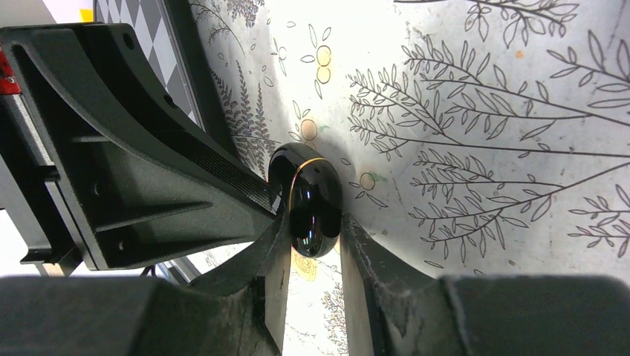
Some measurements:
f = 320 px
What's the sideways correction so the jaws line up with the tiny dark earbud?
Left by 5 millimeters.
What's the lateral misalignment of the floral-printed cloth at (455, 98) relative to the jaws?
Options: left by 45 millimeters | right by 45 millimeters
right by 45 millimeters
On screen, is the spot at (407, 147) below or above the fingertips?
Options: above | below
above
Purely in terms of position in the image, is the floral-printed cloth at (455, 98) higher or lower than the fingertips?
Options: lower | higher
higher
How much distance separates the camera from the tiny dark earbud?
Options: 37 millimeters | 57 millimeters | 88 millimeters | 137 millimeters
137 millimeters
